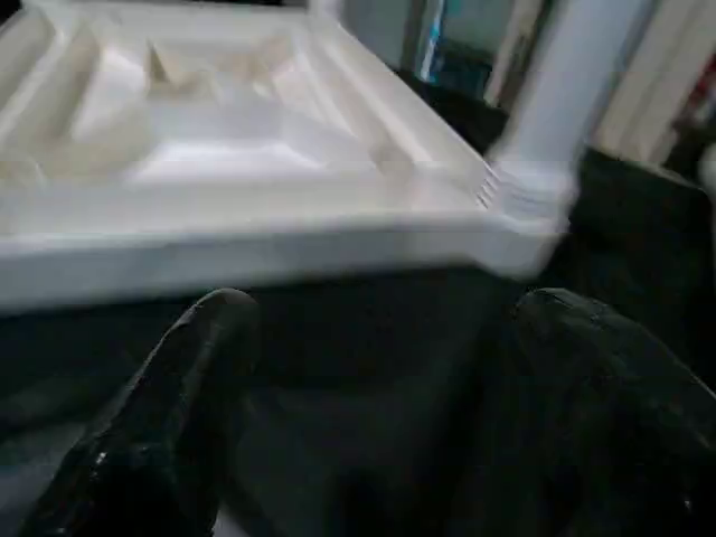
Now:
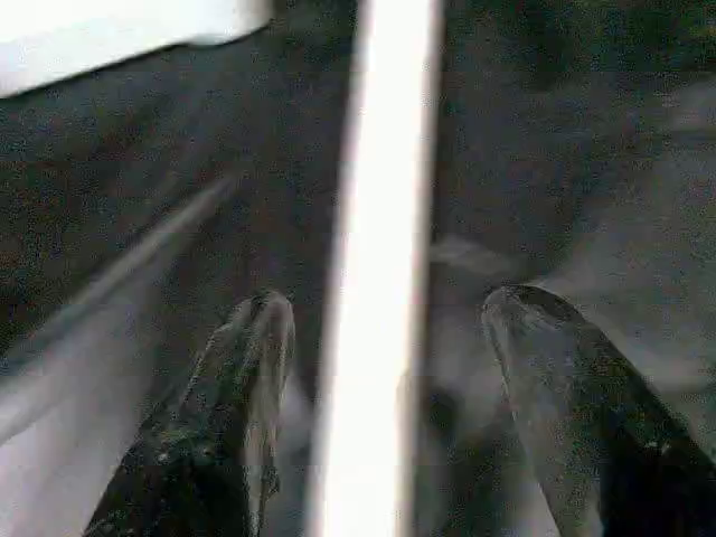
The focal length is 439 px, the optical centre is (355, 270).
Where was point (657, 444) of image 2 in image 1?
on the gripper
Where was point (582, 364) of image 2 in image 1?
on the gripper
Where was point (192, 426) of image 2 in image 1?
on the gripper
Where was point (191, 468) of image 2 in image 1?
on the gripper
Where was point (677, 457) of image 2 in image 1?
on the gripper
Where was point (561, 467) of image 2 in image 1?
on the gripper
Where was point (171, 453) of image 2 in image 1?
on the gripper
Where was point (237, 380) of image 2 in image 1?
on the gripper
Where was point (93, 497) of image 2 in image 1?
out of view
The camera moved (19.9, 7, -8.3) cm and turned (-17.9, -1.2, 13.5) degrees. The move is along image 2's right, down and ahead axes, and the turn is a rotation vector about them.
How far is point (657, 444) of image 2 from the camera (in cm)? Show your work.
In image 1: it moves with the camera, so can't triangulate
Depth ≈ 5.6 cm
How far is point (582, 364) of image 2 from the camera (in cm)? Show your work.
In image 1: it moves with the camera, so can't triangulate
Depth ≈ 7.0 cm
